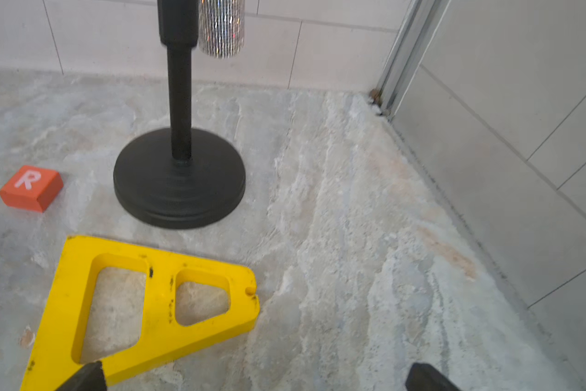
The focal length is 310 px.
From the camera's view, to sweep the orange block seen at (30, 189) away from the gripper, do you sweep to the right?
a) yes
b) no
Answer: b
In the camera's view, which way, right or left, should the orange block seen at (30, 189) be pushed to move it toward the gripper?
a) right
b) left
Answer: a
